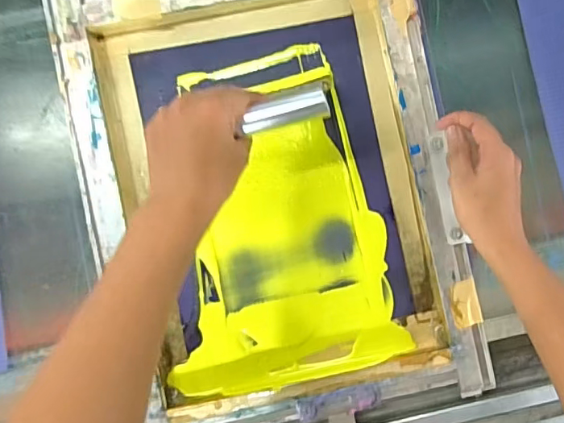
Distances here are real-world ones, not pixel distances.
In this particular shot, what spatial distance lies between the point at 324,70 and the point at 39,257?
1.192 ft

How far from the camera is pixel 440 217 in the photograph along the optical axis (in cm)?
49.2

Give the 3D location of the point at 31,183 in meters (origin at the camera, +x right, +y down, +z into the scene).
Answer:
(-0.259, -0.031, 0.581)

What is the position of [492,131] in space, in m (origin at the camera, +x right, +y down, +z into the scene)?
(0.194, -0.073, 0.420)

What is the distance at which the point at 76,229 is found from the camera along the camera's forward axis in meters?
0.578

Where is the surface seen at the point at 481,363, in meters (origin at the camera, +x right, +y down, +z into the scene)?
(0.210, 0.161, 0.490)

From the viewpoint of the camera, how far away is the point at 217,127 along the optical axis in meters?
0.400

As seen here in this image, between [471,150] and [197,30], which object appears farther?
[197,30]

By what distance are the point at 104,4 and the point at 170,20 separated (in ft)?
0.214

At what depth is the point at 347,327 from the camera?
0.534 metres

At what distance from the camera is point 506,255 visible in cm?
39.0

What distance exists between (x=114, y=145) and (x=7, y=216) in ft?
0.455

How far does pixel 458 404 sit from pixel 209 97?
0.401 meters

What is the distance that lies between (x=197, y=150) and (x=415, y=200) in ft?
0.814

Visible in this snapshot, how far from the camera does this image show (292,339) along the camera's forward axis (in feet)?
1.784

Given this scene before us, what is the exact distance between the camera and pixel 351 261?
0.532 meters

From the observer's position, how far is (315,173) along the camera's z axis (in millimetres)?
535

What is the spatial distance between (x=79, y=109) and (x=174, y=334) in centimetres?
25.4

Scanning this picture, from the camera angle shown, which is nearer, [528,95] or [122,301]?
[122,301]

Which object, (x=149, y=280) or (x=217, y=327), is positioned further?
(x=217, y=327)

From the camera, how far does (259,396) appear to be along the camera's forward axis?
522 millimetres

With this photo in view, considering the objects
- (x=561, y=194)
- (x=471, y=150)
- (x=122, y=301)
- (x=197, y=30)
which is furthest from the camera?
(x=197, y=30)

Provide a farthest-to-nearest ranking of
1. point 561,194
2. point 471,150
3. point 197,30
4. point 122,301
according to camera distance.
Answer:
point 197,30, point 561,194, point 471,150, point 122,301
